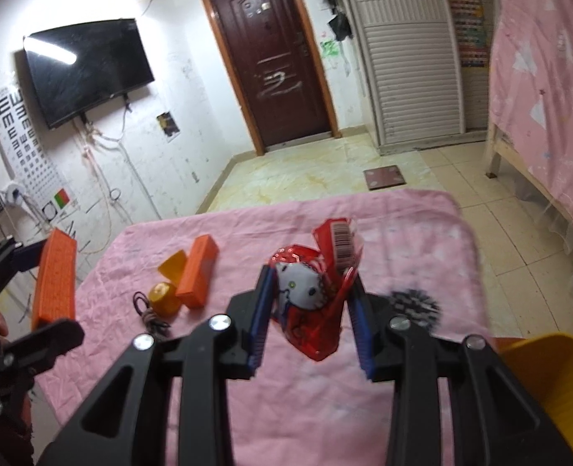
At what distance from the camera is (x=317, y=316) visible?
0.340 ft

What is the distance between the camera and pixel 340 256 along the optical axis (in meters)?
0.10

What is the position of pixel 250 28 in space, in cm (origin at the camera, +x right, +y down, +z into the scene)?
(-40.2, -194.7, 188.8)

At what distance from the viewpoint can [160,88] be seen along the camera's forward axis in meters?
1.58

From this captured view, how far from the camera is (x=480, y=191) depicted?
4.056ft

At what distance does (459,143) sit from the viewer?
66.19 inches

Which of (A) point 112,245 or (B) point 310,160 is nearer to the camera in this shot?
(A) point 112,245

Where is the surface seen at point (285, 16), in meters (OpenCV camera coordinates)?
(-0.063, -2.030, 1.801)

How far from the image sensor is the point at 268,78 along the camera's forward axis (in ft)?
7.25

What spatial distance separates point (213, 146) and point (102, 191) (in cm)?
142.2

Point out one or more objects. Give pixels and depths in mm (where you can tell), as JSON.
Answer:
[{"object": "yellow bin", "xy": [555, 390]}, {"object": "pink-curtained bed", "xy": [564, 98]}, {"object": "crumpled red wrapper", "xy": [311, 302], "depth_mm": 103}]

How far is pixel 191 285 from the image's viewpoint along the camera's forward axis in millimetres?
247

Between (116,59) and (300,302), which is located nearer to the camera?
(300,302)

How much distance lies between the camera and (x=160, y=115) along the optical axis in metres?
1.60

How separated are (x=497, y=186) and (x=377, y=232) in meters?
1.57

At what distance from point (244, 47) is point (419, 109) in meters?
1.73

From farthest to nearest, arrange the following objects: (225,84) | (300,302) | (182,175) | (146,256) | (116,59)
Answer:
(225,84)
(182,175)
(116,59)
(146,256)
(300,302)

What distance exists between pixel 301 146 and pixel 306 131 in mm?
169
